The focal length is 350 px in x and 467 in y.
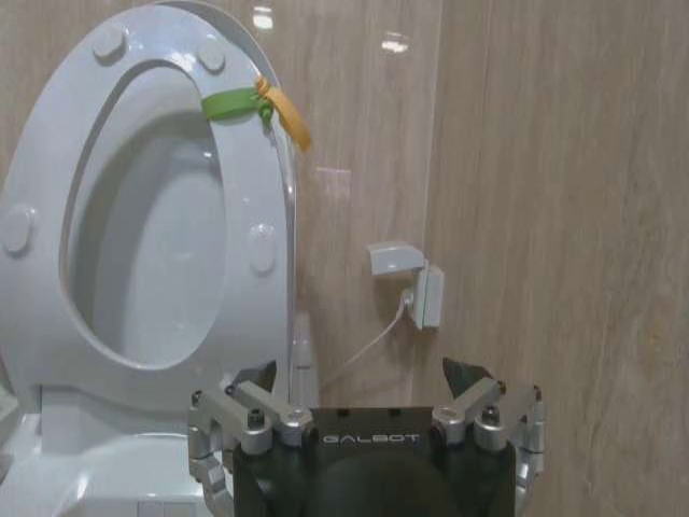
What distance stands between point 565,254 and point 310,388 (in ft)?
1.49

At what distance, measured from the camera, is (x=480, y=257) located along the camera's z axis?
634mm

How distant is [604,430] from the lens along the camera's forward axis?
353mm

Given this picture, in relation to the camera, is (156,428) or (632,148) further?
(156,428)

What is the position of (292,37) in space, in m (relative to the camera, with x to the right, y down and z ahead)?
(-0.128, -0.396, 0.798)

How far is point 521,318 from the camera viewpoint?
1.651 ft

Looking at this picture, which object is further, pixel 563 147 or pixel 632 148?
pixel 563 147

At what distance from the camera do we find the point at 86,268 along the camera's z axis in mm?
463

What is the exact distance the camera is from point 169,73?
499 mm

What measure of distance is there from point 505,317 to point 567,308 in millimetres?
137

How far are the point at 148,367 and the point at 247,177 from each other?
0.22 m

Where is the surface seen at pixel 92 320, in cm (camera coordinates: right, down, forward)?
(-34.8, 5.4, 47.2)

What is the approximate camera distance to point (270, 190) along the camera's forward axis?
0.45 metres

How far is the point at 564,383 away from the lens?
0.41 metres

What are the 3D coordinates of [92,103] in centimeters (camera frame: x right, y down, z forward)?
(-33.3, -16.0, 45.1)

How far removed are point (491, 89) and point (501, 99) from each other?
44 mm

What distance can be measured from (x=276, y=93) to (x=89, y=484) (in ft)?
1.46

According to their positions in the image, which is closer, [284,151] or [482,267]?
[284,151]

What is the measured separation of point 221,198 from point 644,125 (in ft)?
1.71

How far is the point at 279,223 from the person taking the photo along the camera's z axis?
1.428ft

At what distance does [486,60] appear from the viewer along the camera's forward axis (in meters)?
0.65

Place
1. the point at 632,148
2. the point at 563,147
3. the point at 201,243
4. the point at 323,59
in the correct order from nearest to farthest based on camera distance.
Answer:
the point at 632,148, the point at 563,147, the point at 201,243, the point at 323,59

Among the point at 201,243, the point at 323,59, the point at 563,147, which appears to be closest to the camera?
the point at 563,147
